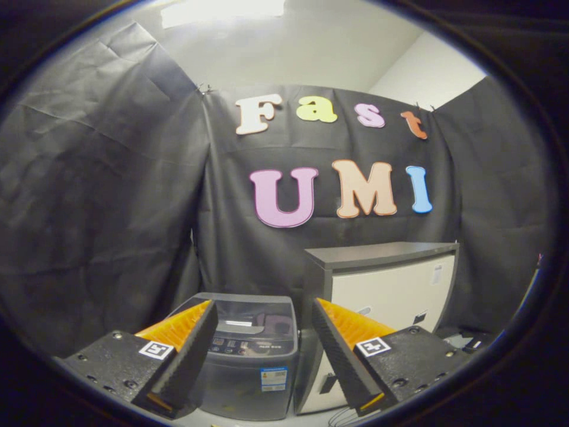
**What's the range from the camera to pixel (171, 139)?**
Somewhere near 60.1 centimetres.

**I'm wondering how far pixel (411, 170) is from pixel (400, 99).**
About 98.0 centimetres.

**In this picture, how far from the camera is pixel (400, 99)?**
It's 114.8 centimetres away.

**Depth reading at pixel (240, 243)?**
Maybe 79.6 centimetres.

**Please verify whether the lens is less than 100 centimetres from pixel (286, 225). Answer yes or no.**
yes

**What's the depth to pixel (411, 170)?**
About 83.5 centimetres.

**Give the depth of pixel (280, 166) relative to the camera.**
About 81.9 centimetres from the camera.

